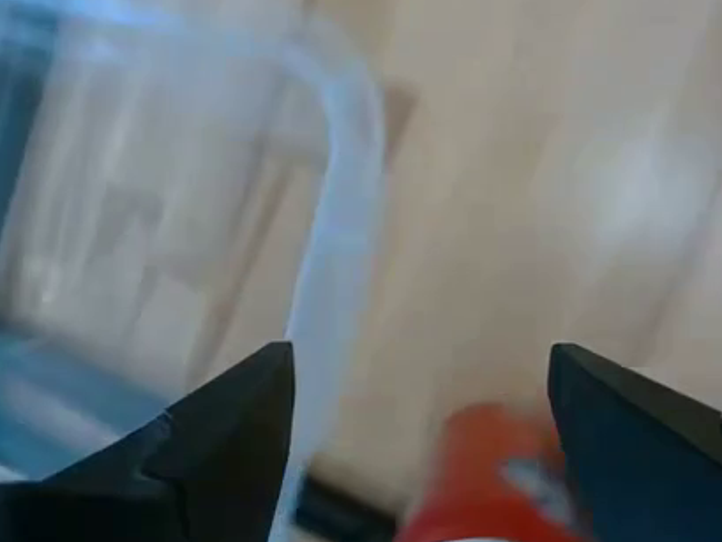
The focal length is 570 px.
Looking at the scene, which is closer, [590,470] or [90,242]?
[590,470]

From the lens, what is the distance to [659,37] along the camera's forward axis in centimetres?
24.5

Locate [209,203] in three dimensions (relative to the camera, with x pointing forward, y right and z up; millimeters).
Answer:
(305, -80, 36)

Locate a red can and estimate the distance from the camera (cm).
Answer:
[491, 491], 18.9 cm

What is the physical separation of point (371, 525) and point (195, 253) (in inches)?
6.70

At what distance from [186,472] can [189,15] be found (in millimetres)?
292

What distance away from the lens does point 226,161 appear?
300mm

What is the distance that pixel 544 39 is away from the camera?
0.257 m

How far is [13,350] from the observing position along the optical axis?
1.112 ft

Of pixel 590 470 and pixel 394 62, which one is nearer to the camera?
pixel 590 470

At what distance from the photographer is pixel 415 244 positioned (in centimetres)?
28.0

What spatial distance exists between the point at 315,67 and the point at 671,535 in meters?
0.260

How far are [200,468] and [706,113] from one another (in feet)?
0.862

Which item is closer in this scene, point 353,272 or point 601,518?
point 601,518

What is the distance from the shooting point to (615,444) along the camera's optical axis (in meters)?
0.082

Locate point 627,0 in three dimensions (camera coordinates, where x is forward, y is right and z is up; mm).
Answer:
(247, 118, 119)

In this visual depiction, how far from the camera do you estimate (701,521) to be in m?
0.064

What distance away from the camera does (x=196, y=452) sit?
0.213ft
